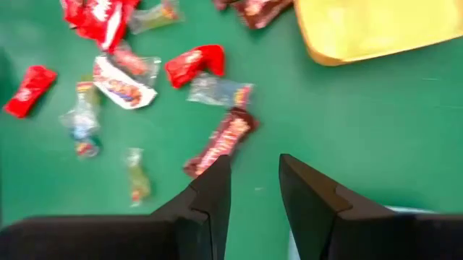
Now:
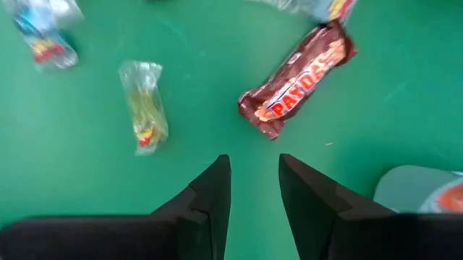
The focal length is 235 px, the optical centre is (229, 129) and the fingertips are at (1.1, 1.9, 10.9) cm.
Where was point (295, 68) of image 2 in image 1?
[215, 141]
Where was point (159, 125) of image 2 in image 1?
[144, 186]
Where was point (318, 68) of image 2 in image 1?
[227, 139]
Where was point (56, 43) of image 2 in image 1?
[87, 143]
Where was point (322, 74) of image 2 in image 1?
[233, 142]
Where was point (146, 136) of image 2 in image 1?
[136, 194]
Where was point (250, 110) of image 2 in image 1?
[192, 171]
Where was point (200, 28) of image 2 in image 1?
[164, 123]
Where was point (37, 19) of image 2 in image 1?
[79, 132]
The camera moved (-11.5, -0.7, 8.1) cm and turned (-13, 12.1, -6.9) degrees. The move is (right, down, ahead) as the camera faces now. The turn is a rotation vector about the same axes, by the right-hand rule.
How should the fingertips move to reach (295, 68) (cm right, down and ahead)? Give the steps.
Same point in image 1: (215, 141)
Lens distortion: small
Without the rotation = (215, 141) rotated by (13, -12.1, 6.9) degrees = (165, 82)
Disparity in x = 165 - 295 = -130 px
Pixels from centre = 165 - 229 = -64 px
Depth = (focal length * move right - pixels from centre * move ahead) / disparity = (235 * (-11.5) - (-64) * 8.1) / (-130) = (-2702.5 - (-518.4)) / (-130) = -2184.1 / (-130) = 16.8 cm
Right of the camera = (x - centre x) * depth / focal length = (295 - 229) * 16.8 / 235 = 4.7 cm
Down from the camera = (y - centre y) * depth / focal length = (68 - 129) * 16.8 / 235 = -4.4 cm
Offset = (right, down, depth) - fingertips = (4.7, -4.4, 16.8) - (1.1, 1.9, 10.9) = (3.6, -6.3, 5.9) cm
Would closing now pinch that exact spot? no
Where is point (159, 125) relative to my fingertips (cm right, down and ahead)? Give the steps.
Same point in image 1: (144, 186)
Lens distortion: small
Without the rotation = (144, 186) rotated by (13, -12.1, 6.9) degrees = (82, 120)
Disparity in x = 82 - 159 = -77 px
Pixels from centre = 82 - 229 = -147 px
Depth = (focal length * move right - pixels from centre * move ahead) / disparity = (235 * (-11.5) - (-147) * 8.1) / (-77) = (-2702.5 - (-1190.7)) / (-77) = -1511.8 / (-77) = 19.6 cm
Right of the camera = (x - centre x) * depth / focal length = (159 - 229) * 19.6 / 235 = -5.8 cm
Down from the camera = (y - centre y) * depth / focal length = (125 - 129) * 19.6 / 235 = -0.3 cm
Offset = (right, down, depth) - fingertips = (-5.8, -0.3, 19.6) - (1.1, 1.9, 10.9) = (-6.9, -2.2, 8.7) cm
Would closing now pinch that exact spot? no
